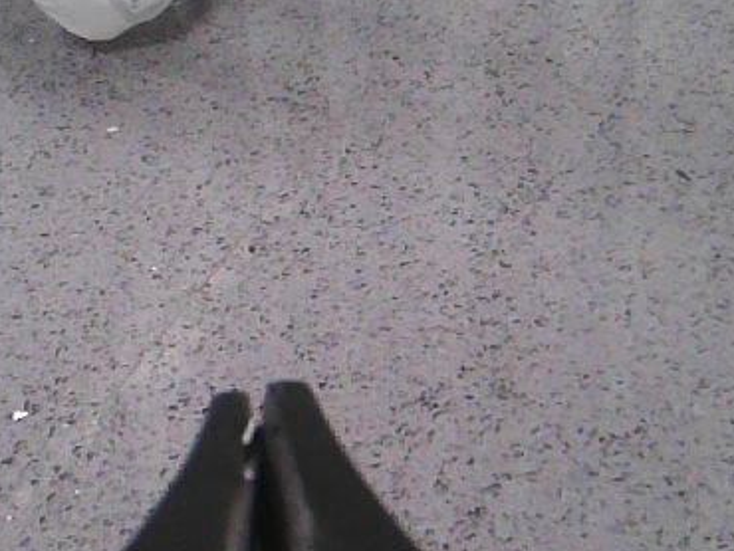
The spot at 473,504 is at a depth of 0.266 m.
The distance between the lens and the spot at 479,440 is 0.279 m.
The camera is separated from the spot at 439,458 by 0.274 m.
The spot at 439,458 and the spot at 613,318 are 0.075 m apart.
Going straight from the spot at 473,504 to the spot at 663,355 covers 0.077 m.
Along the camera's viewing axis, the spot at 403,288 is 0.316 m out.
